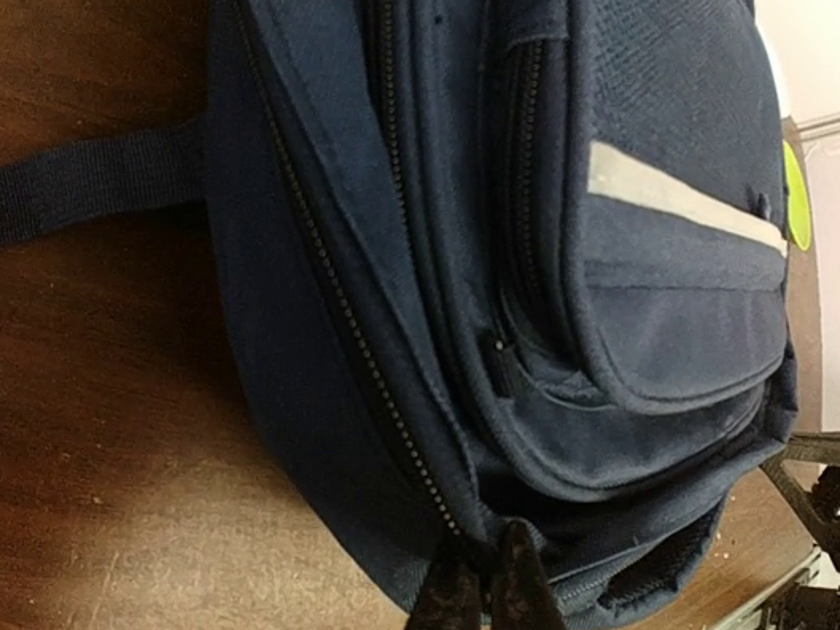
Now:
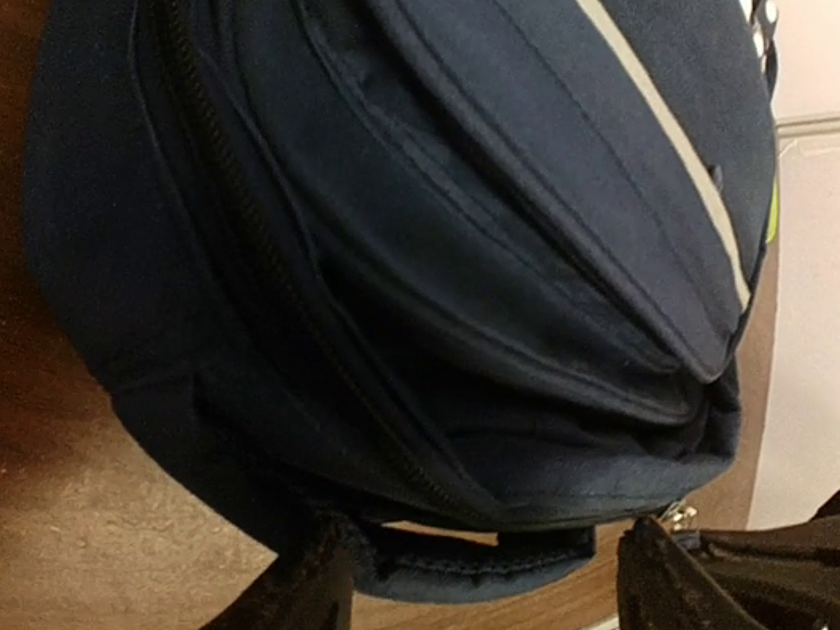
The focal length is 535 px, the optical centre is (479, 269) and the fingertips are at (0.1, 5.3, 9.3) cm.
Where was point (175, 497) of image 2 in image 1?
[283, 586]
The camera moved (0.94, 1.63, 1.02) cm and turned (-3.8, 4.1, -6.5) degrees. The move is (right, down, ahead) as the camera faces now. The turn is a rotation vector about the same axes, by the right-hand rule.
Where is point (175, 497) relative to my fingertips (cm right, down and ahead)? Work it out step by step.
Same point in image 1: (283, 586)
Lens distortion: too large to triangulate
Depth ~ 14.9 cm
Right of the camera ~ -10.2 cm
Down from the camera ~ 7.7 cm
Offset = (right, down, depth) - fingertips = (-10.2, 7.7, 14.9) - (0.1, 5.3, 9.3) = (-10.3, 2.4, 5.6) cm
Between the fingers? no
